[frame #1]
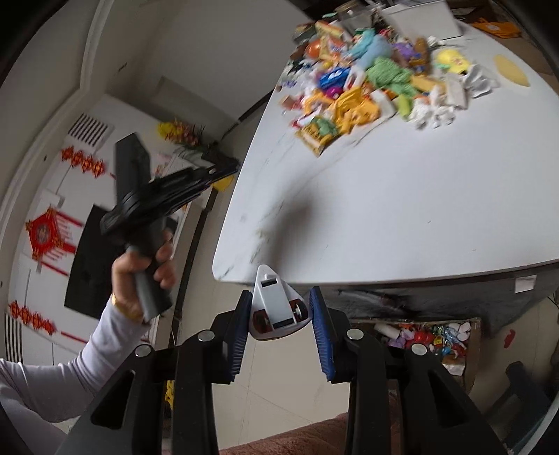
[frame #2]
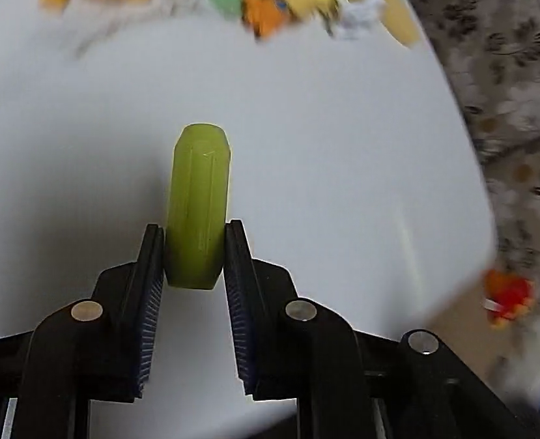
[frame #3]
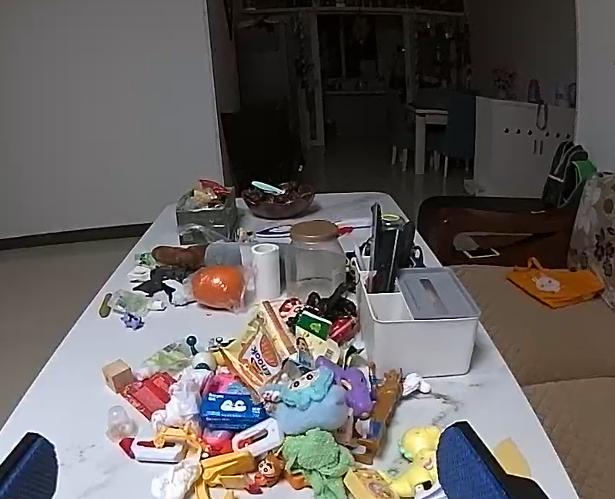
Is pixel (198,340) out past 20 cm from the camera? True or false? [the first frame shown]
false
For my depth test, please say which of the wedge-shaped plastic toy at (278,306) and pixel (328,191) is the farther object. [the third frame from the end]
pixel (328,191)
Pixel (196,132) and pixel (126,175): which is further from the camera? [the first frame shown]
pixel (196,132)
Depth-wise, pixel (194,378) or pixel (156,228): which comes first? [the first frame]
pixel (194,378)
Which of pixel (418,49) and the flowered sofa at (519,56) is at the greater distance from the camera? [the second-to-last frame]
flowered sofa at (519,56)
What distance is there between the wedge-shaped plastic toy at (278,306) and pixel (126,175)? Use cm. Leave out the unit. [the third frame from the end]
21.1
